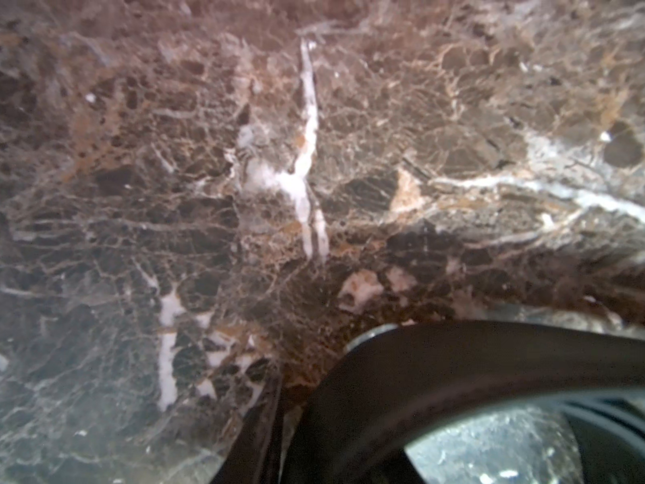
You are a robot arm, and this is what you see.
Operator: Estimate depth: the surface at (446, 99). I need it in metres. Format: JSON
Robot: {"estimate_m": 0.097}
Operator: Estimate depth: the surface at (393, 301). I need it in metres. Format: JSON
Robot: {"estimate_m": 0.099}
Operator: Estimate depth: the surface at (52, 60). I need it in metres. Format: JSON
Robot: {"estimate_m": 0.084}
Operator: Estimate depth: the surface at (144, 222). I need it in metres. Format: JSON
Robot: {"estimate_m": 0.089}
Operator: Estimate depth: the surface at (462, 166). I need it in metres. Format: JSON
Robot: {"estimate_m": 0.099}
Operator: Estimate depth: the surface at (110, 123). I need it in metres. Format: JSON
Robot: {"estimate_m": 0.087}
